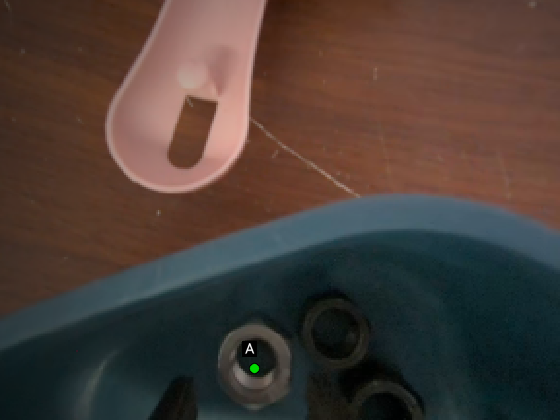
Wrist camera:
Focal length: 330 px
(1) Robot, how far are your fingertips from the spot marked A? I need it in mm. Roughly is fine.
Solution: 18 millimeters
